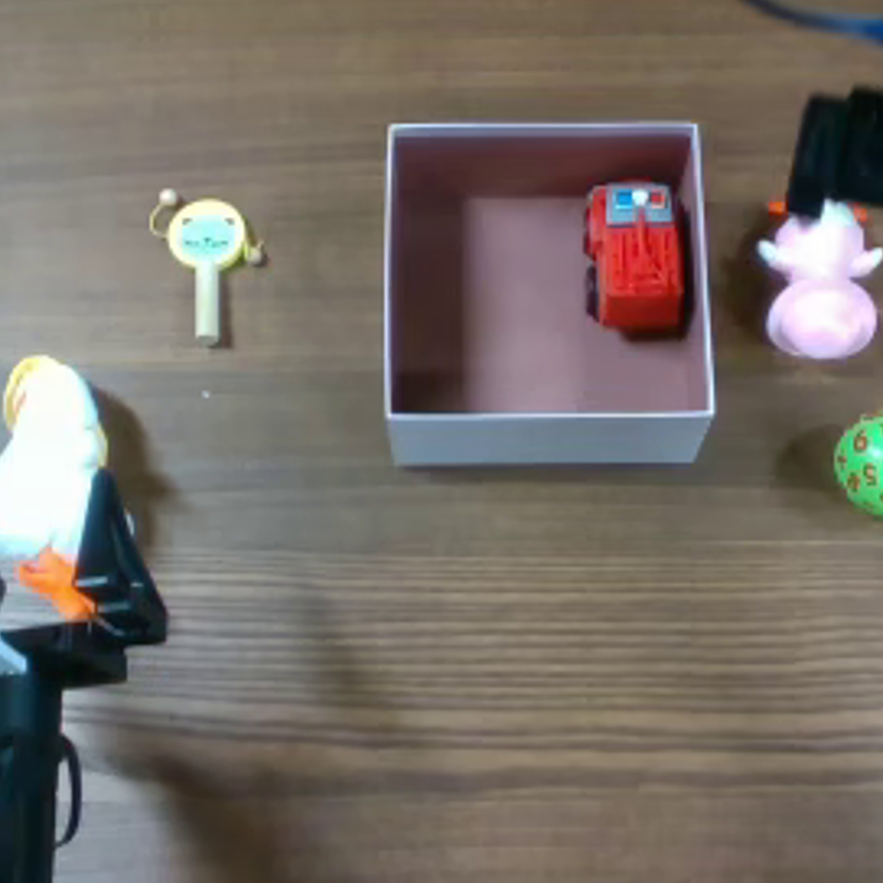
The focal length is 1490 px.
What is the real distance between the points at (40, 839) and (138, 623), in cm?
10.9
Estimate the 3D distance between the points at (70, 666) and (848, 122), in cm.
48.5
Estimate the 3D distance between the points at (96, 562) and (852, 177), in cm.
43.0
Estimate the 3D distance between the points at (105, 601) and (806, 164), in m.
0.431
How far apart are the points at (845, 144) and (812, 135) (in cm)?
2.9
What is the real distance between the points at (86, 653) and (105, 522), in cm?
6.5
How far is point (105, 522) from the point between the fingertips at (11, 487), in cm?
7.0
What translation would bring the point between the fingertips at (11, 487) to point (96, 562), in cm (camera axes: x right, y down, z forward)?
5.8, 3.3, -5.9
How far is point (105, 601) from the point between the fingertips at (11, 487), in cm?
9.3
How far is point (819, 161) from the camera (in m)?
0.805
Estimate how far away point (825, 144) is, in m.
0.808
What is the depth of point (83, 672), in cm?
71.7
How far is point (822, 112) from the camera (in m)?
0.813
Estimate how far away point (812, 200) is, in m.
0.806
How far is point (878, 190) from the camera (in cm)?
77.8
